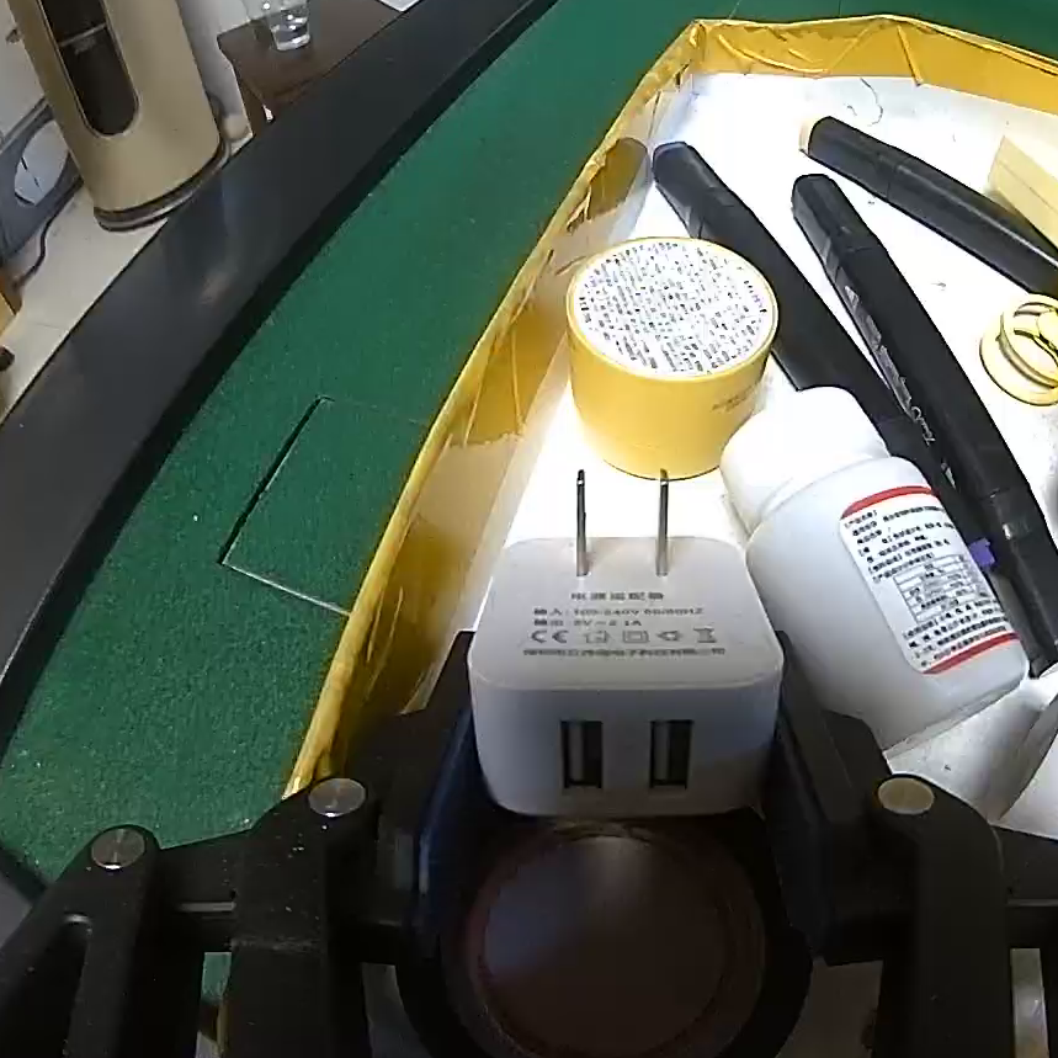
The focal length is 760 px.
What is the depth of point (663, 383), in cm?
13.0
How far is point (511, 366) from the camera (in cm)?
13.5
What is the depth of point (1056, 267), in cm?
17.9
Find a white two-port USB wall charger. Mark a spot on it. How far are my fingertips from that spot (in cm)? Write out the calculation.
Where the fingertips would meet: pixel (616, 658), depth ≈ 13.1 cm
White two-port USB wall charger: pixel (626, 673), depth ≈ 9.2 cm
Ahead = object depth - fingertip depth = 9.2 - 13.1 = -3.9 cm
Right of the fingertips ≈ 0.1 cm
Down from the fingertips ≈ -0.8 cm
Total distance = √(ahead² + right² + down²) = √((-3.9)² + 0.1² + (-0.8)²) = 4.0 cm
